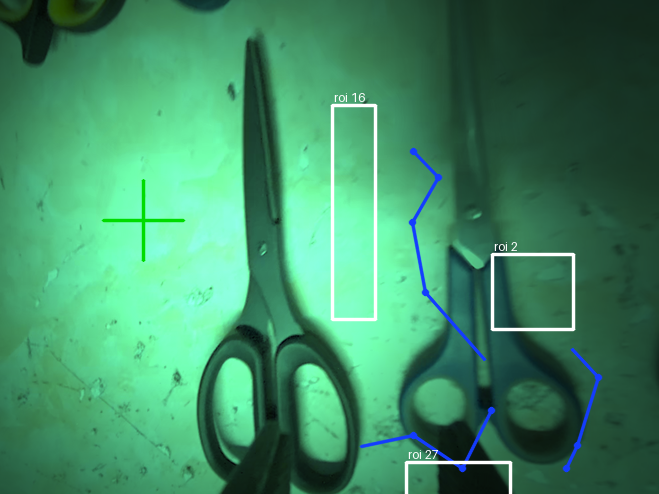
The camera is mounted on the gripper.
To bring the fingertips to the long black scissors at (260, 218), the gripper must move 0.033 meters to the left, 0.000 meters up and 0.095 meters forward.
